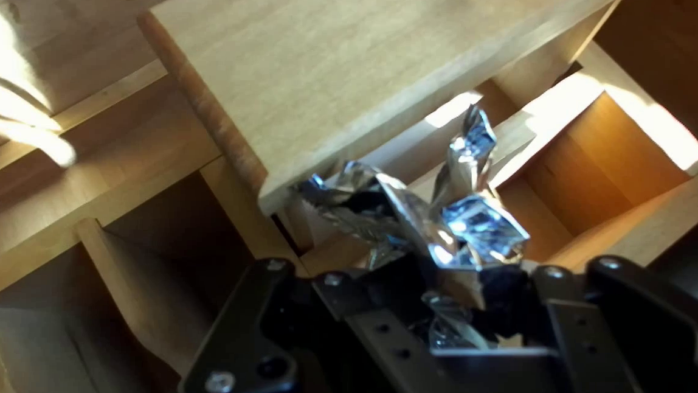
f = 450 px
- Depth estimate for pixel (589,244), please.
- roughly 26.7 cm
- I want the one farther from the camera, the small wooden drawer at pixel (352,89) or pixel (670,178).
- pixel (670,178)
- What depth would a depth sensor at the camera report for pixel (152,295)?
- roughly 23.5 cm
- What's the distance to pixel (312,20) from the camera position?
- roughly 15.1 cm
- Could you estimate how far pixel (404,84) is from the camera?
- roughly 14.3 cm
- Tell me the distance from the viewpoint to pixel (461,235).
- roughly 13.3 cm
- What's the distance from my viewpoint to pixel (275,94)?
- roughly 14.1 cm
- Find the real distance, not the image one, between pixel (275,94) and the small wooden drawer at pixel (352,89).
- roughly 2.4 cm
